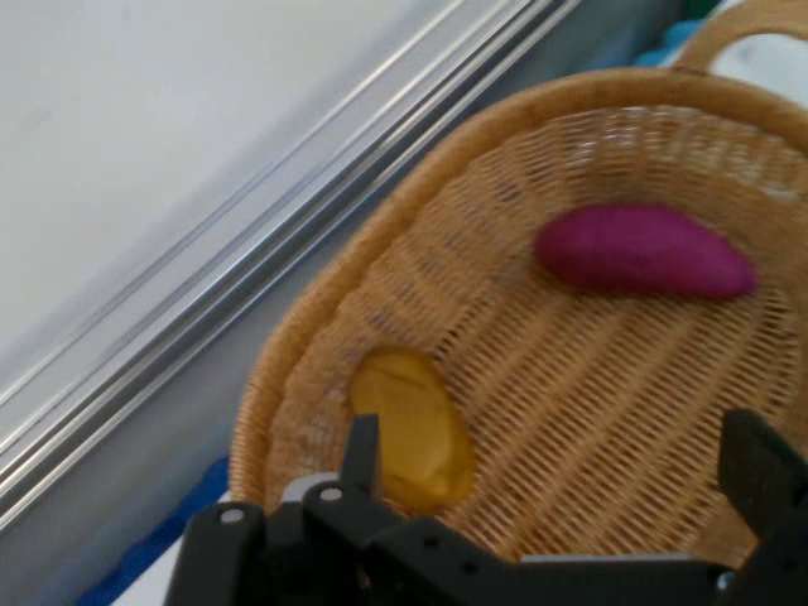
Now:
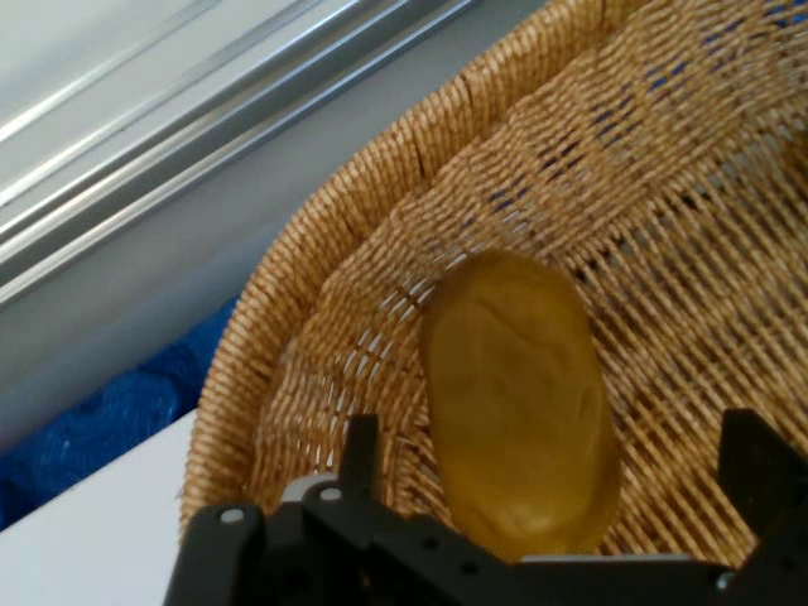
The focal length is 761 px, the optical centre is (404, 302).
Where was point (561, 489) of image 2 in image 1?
[435, 453]
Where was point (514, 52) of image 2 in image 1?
[360, 240]
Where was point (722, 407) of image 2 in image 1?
[526, 407]
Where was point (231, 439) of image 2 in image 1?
[252, 472]
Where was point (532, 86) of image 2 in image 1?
[376, 255]
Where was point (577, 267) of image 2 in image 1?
[432, 351]
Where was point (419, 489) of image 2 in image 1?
hidden
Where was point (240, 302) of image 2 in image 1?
[242, 396]
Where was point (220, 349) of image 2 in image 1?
[236, 423]
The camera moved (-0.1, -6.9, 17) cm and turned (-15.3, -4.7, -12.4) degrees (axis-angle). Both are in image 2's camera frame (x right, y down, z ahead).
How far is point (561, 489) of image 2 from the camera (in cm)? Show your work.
Match in image 1: (435, 453)
Lens distortion: small
Without the rotation = (435, 453) rotated by (15.3, 4.7, 12.4) degrees = (486, 259)
Shift in y = 259 − 489 = -230 px
Pixels from centre = 259 − 302 = -43 px
Depth = (focal length × move down − pixels from centre × move ahead) / shift = (761 × (-6.9) − (-43) × 17) / (-230) = (-5250.9 − (-731)) / (-230) = -4519.9 / (-230) = 19.7 cm
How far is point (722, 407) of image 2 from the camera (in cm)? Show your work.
Match in image 1: (526, 407)
Lens distortion: small
Without the rotation = (526, 407) rotated by (15.3, 4.7, 12.4) degrees = (586, 235)
Shift in y = 235 − 407 = -172 px
Pixels from centre = 235 − 302 = -67 px
Depth = (focal length × move down − pixels from centre × move ahead) / shift = (761 × (-6.9) − (-67) × 17) / (-172) = (-5250.9 − (-1139)) / (-172) = -4111.9 / (-172) = 23.9 cm
